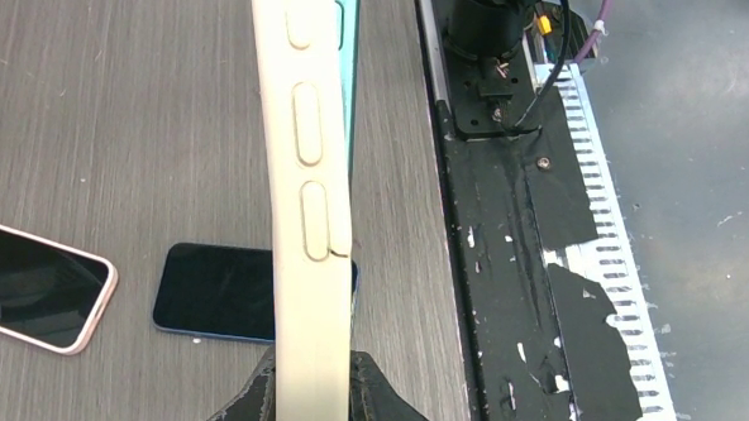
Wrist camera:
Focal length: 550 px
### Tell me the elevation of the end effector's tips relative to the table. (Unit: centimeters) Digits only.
24

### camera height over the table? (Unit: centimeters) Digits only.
38

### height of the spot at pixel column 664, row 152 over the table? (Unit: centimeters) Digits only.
0

